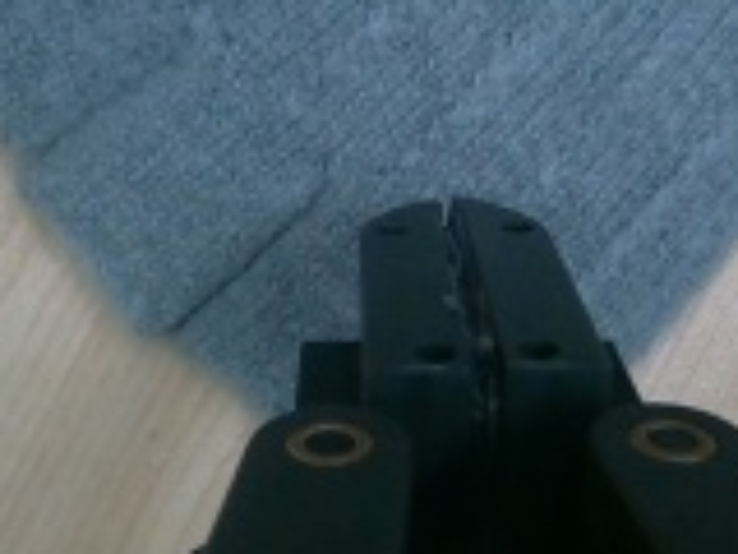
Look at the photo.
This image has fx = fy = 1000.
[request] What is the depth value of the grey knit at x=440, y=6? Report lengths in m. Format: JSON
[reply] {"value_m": 0.116}
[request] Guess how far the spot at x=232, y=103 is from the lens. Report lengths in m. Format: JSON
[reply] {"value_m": 0.114}
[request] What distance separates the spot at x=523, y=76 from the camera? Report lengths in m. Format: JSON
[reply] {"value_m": 0.119}
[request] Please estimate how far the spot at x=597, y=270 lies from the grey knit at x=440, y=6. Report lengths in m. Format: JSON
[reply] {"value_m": 0.037}
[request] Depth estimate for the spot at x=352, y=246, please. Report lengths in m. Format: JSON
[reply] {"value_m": 0.117}
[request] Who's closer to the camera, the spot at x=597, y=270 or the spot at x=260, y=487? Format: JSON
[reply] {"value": "spot at x=260, y=487"}
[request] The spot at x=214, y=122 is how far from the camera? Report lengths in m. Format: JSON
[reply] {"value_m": 0.114}
